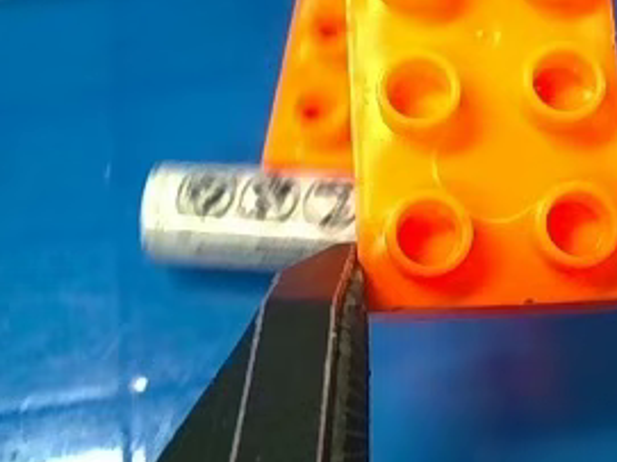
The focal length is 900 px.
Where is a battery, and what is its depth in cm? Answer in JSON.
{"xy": [208, 215], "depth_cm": 13.5}
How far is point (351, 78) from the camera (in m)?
0.10
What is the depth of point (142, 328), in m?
0.14
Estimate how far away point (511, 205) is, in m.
0.09
